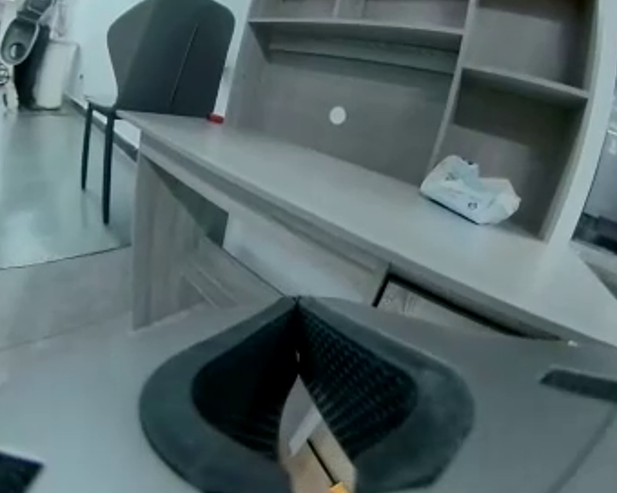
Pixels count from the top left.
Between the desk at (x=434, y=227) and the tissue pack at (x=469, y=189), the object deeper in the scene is the tissue pack.
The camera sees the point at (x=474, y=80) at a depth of 17.9 inches.
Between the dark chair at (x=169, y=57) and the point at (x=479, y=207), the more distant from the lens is the dark chair at (x=169, y=57).
